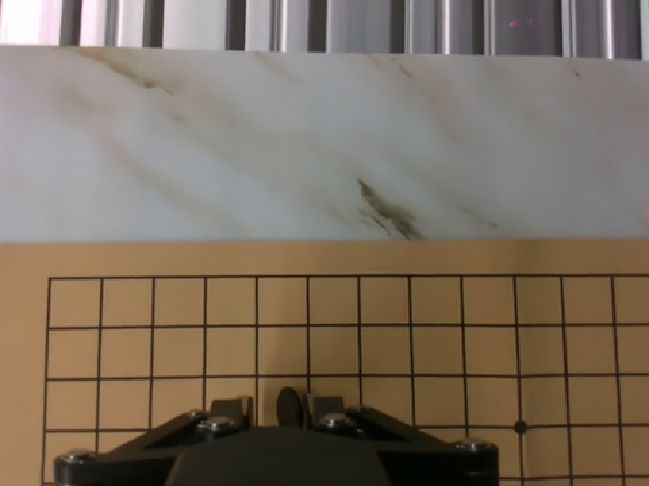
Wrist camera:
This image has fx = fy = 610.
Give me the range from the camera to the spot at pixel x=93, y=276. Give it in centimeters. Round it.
Around 27 cm
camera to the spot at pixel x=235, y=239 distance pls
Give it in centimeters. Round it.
Around 28 cm
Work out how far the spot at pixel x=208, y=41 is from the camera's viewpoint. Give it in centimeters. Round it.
Around 29 cm
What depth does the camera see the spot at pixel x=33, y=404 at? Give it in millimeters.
Around 267 mm
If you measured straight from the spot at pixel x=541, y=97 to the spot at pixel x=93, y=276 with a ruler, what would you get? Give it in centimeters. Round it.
Around 23 cm
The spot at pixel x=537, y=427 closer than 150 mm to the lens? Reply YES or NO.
NO
